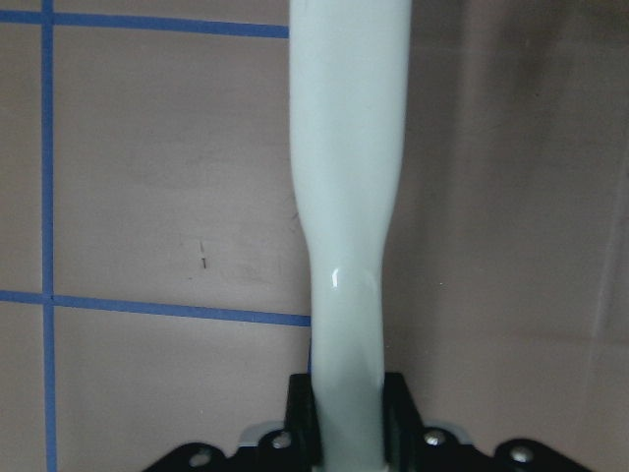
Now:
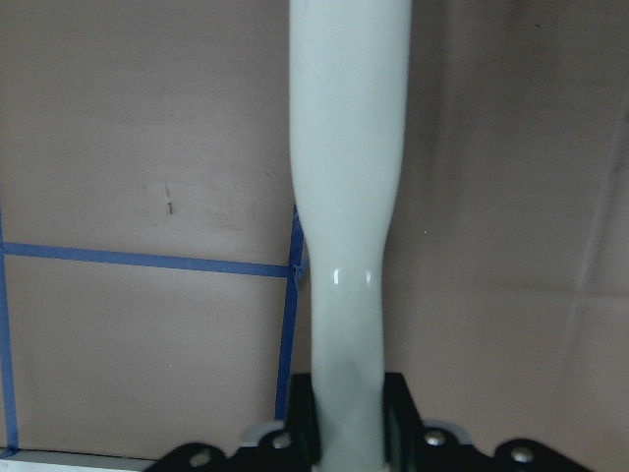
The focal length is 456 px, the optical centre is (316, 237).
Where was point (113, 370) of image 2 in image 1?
[148, 415]
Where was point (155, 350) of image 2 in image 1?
[187, 396]
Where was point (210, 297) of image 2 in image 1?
[239, 345]
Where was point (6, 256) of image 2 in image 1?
[55, 307]
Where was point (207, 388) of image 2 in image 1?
[236, 434]
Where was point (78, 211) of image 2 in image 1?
[121, 267]
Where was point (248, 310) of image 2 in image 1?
[274, 358]
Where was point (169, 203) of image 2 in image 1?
[203, 258]
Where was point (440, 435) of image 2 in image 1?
on the gripper
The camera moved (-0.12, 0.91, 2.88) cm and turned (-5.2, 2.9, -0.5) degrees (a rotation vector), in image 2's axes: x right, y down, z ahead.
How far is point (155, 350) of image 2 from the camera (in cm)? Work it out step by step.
Match in image 1: (187, 396)
Lens distortion: small
Without the rotation = (187, 396) rotated by (5.2, -2.9, 0.5) degrees = (164, 352)
Parallax in x = 164 - 155 = 9 px, too small to triangulate
Estimated depth ≈ 39.0 cm
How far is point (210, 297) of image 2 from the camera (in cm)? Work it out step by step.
Match in image 1: (239, 345)
Lens distortion: small
Without the rotation = (239, 345) rotated by (5.2, -2.9, 0.5) degrees = (216, 302)
Parallax in x = 216 - 210 = 6 px, too small to triangulate
Estimated depth ≈ 37.9 cm
